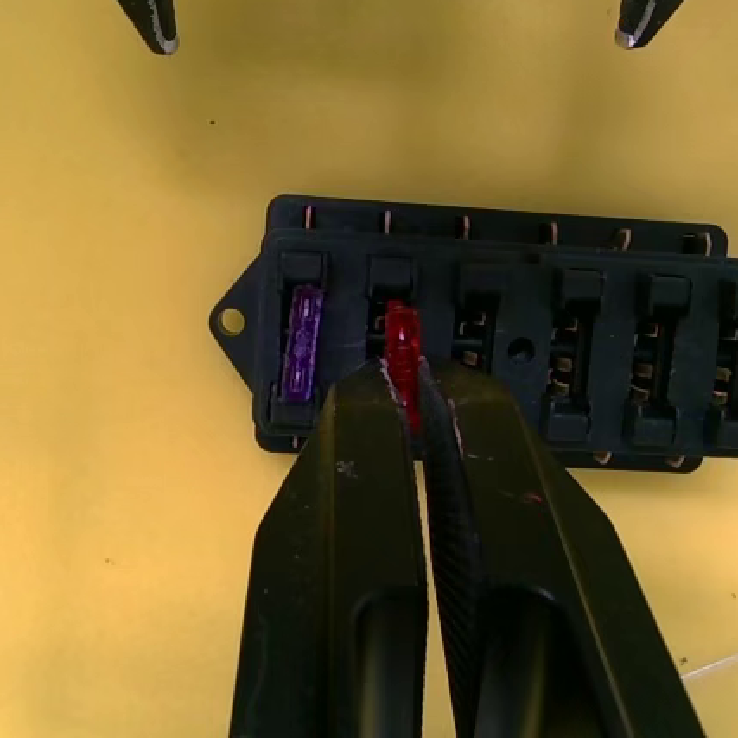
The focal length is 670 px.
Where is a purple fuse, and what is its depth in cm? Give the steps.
Pixel: (306, 301)
Edge pixels: (295, 401), (308, 286)
Apparent size = √((308 - 295)² + (401 - 286)²) = 116 px
Actual size ≈ 2.0 cm
Depth = focal length × actual size / apparent size = 670 × 2.0 / 116 = 11.6 cm
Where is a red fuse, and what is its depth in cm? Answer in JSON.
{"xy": [403, 324], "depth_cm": 10.9}
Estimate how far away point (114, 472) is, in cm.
13.4
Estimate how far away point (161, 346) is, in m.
0.133
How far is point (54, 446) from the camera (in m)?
0.133
